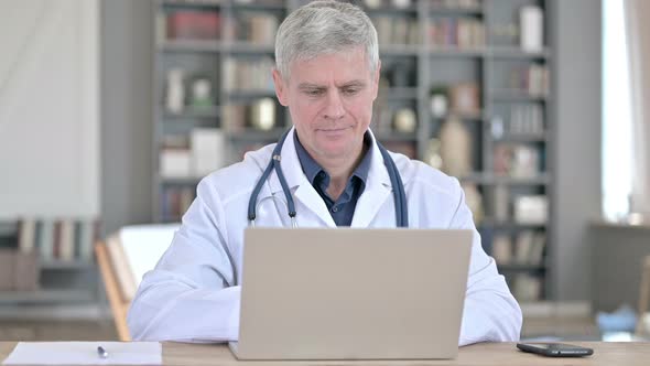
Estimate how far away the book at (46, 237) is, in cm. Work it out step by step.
Edges: (47, 219), (45, 260)
True span across the line of sight ≈ 31.5 cm
Span in pixels = √((47 - 45)² + (260 - 219)²) = 41 px
Focal length ≈ 1080 px
Distance from the camera = focal length × true span / span in pixels = 1080 × 31.5 / 41 = 829.8 cm
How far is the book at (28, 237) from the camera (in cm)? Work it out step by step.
Edges: (27, 218), (26, 252)
True span across the line of sight ≈ 26.3 cm
Span in pixels = √((27 - 26)² + (252 - 218)²) = 34 px
Distance from the camera = focal length × true span / span in pixels = 1080 × 26.3 / 34 = 835.4 cm
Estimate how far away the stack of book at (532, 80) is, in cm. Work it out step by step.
Edges: (509, 78), (549, 78)
True span across the line of sight ≈ 33.9 cm
Span in pixels = 549 - 509 = 40 px
Distance from the camera = focal length × true span / span in pixels = 1080 × 33.9 / 40 = 915.3 cm
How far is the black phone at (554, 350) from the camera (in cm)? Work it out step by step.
Edges: (518, 349), (593, 349)
True span across the line of sight ≈ 12.8 cm
Span in pixels = 593 - 518 = 75 px
Distance from the camera = focal length × true span / span in pixels = 1080 × 12.8 / 75 = 184.3 cm
